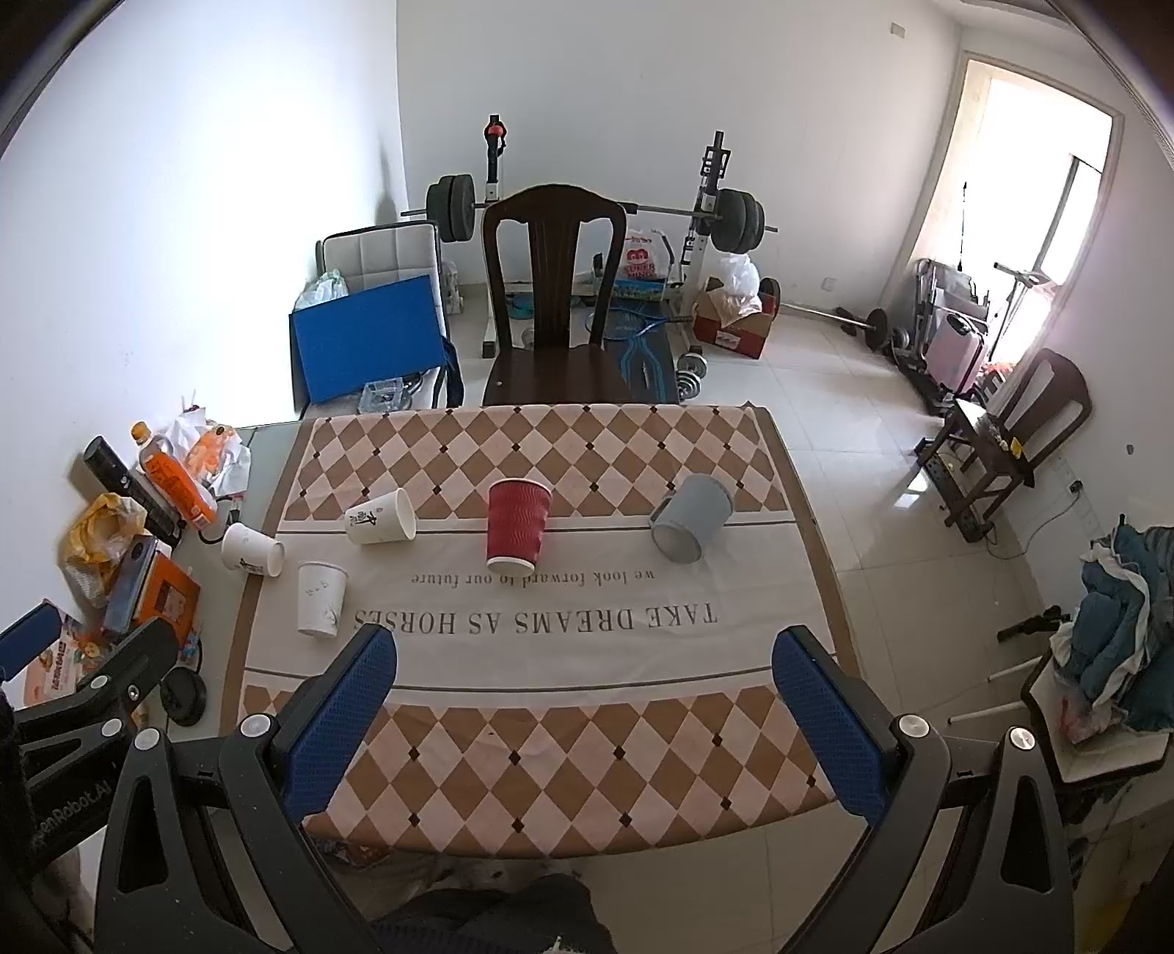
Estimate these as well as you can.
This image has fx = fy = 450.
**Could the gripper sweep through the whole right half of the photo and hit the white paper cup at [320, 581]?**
No.

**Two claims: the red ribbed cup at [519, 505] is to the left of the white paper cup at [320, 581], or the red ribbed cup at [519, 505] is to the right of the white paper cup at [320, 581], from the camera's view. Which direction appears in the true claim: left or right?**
Right.

